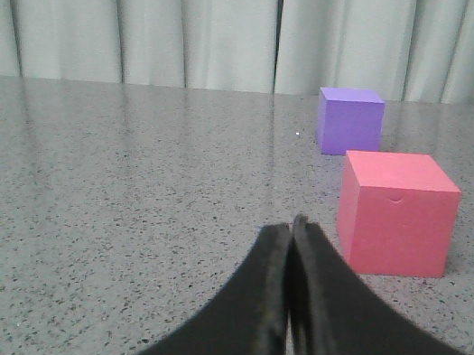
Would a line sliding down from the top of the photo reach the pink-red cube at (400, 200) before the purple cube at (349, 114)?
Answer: No.
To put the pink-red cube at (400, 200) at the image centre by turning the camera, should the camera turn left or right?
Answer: Right.
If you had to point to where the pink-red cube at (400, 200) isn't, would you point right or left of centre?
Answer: Left.
